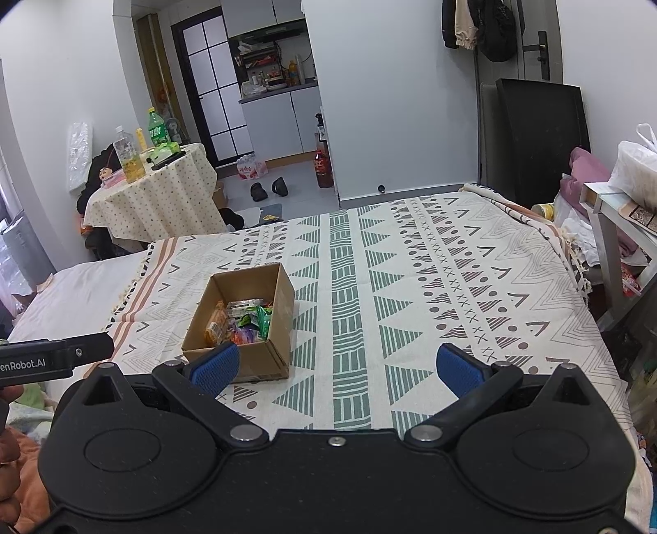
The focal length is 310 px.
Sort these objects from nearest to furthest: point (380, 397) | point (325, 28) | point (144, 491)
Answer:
point (144, 491) < point (380, 397) < point (325, 28)

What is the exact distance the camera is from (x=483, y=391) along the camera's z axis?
0.233 feet

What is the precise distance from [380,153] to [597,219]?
57.38 inches

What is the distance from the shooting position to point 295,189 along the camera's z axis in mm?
2264

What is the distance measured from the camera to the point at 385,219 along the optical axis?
799 mm

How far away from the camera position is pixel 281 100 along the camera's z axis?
245.4cm

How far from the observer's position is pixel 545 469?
0.123 feet

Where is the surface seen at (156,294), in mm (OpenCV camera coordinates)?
(-494, 67, 736)

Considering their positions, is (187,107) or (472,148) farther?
(187,107)

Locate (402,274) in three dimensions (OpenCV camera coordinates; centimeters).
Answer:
(13.4, 0.8, 61.7)

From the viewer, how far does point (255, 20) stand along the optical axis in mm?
2045

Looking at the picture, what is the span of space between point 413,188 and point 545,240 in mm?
1343

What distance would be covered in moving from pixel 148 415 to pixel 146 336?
0.69m

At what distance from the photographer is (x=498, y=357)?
40.6 centimetres

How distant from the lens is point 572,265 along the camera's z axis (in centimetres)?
52.1

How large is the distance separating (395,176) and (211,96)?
7.888ft

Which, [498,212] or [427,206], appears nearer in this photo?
[498,212]

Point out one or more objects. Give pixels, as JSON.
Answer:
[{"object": "side table", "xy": [616, 214]}]
